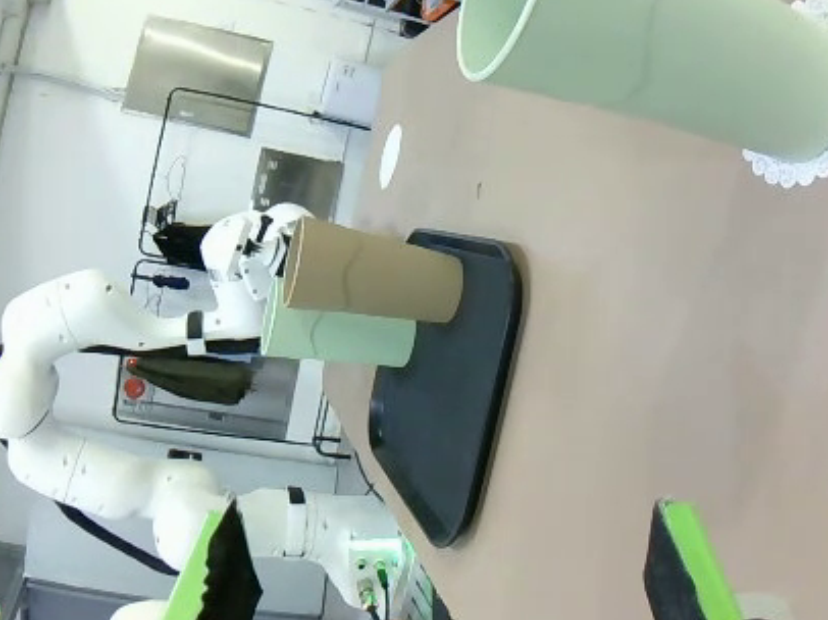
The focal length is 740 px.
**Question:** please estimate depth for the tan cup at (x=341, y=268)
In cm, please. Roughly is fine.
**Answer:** 64 centimeters

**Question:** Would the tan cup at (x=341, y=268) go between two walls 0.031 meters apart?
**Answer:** no

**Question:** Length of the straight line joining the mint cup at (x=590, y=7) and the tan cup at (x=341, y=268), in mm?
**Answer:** 438 millimeters

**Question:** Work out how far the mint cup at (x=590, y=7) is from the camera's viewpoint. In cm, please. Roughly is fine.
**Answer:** 23 centimeters

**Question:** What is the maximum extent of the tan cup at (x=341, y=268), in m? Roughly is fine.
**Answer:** 0.16 meters

